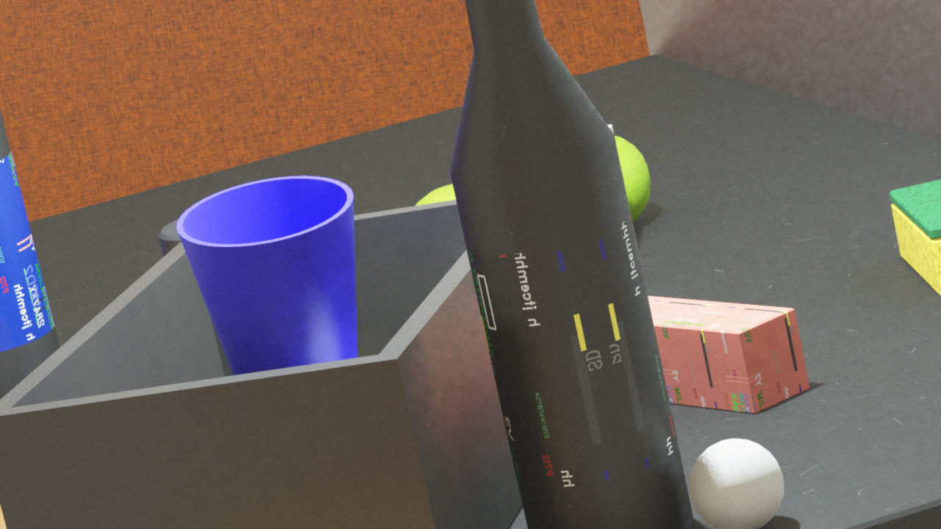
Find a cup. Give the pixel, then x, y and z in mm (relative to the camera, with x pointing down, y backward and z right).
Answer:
[278,278], at (6, -1605, -91)

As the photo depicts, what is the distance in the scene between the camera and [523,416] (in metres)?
1.518

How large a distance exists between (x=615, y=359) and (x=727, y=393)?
220 millimetres

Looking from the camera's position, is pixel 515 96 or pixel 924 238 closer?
pixel 515 96

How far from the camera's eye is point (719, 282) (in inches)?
77.70

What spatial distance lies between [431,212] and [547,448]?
271 millimetres

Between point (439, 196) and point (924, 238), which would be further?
point (439, 196)

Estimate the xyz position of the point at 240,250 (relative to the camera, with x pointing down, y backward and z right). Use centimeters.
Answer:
(-0.7, -159.7, -10.9)

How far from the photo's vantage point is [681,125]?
243.3 cm

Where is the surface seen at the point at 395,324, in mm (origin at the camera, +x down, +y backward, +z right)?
(32, -1778, -39)

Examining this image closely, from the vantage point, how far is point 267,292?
160.8cm

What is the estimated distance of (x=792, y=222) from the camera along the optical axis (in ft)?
6.820

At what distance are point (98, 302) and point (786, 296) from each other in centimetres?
56.2

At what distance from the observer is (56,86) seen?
4697 mm

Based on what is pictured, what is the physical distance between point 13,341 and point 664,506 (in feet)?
2.001

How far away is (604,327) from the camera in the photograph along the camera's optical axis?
4.920 ft

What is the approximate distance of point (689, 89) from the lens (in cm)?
255.6

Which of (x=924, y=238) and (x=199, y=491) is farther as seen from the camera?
(x=924, y=238)
